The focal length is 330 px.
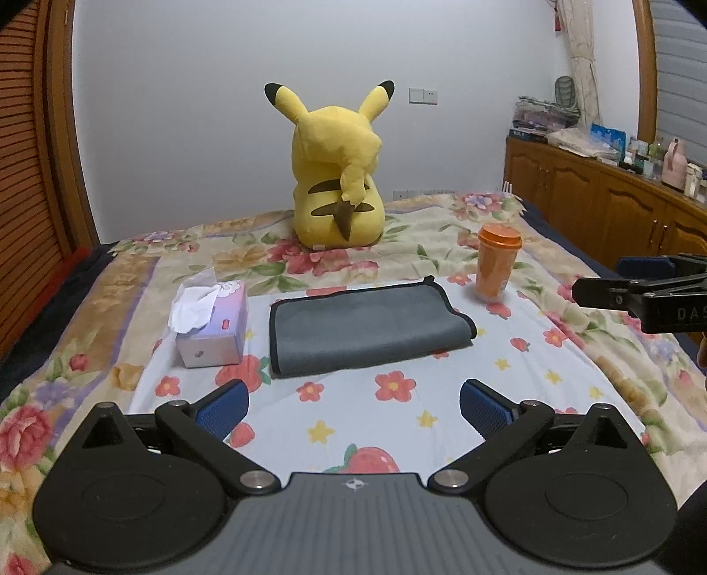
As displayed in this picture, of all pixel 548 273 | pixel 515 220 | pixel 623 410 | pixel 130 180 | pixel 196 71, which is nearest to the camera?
pixel 623 410

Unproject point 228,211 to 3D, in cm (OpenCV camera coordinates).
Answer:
(-69.7, -51.1, 163.7)

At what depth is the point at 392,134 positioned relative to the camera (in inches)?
63.81

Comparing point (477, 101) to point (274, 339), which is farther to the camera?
point (477, 101)

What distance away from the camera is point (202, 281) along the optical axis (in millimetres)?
484

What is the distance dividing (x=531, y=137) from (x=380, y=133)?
2.910 ft

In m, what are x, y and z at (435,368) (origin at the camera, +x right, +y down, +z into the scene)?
(0.108, 0.086, 0.436)

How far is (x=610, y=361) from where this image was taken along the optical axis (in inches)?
16.60

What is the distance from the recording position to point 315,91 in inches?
55.42

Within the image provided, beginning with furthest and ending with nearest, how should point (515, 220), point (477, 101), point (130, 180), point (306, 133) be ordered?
point (477, 101) > point (130, 180) > point (515, 220) > point (306, 133)

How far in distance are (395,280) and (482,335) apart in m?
0.242

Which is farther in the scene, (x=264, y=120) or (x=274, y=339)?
(x=264, y=120)

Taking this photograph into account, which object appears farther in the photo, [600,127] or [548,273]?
[600,127]

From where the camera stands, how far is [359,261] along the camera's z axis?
0.741 meters

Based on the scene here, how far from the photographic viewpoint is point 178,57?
1.106 m

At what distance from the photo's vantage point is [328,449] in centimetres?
33.2

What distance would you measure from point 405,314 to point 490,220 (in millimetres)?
663

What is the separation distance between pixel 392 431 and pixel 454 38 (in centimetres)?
198.4

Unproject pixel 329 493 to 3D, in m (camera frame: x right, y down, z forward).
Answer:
(-0.005, 0.036, 0.056)

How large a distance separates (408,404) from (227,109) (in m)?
1.626

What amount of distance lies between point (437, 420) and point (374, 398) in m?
0.083

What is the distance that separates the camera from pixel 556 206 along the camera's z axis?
1.460 metres

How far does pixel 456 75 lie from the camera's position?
1.467m
